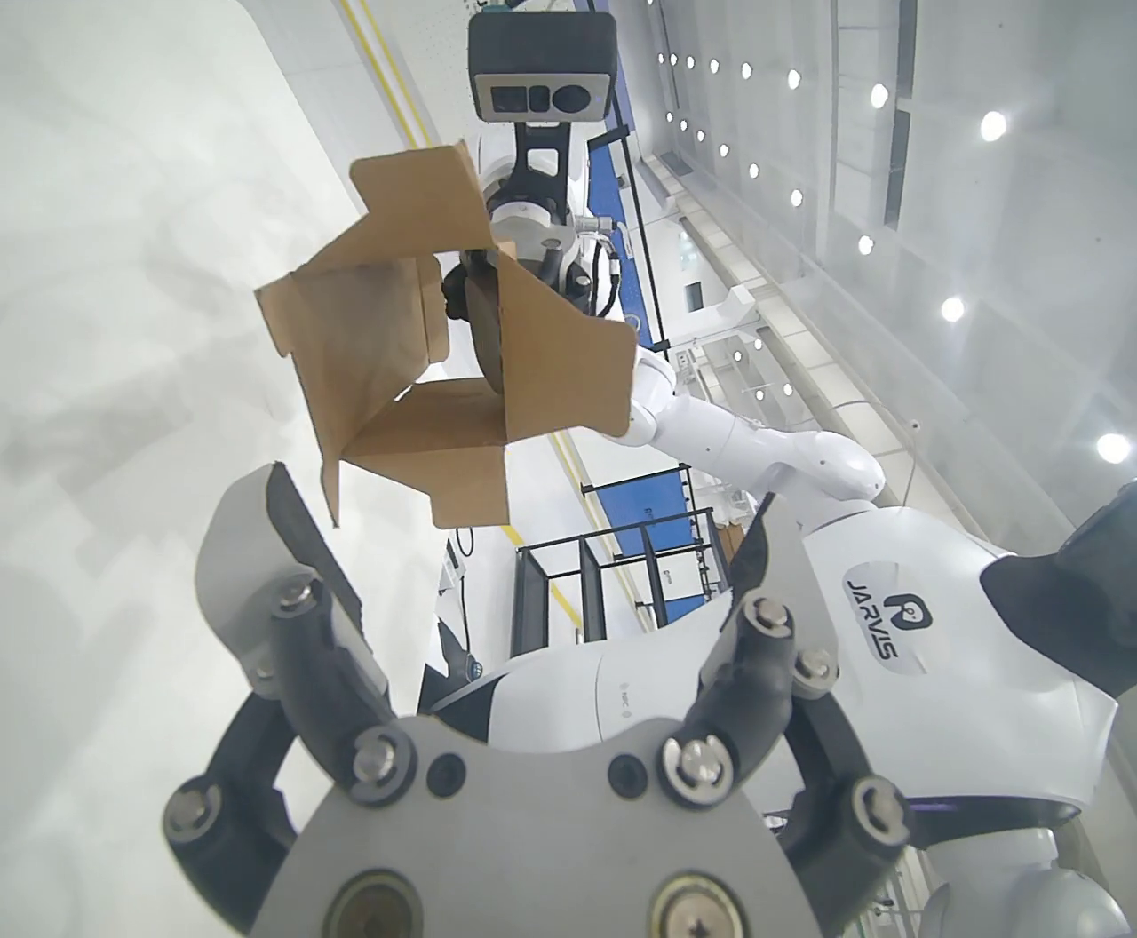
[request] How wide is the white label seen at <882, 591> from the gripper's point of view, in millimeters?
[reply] 58mm
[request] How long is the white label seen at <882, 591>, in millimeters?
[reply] 96mm
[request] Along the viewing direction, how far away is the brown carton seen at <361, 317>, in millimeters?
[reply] 180mm
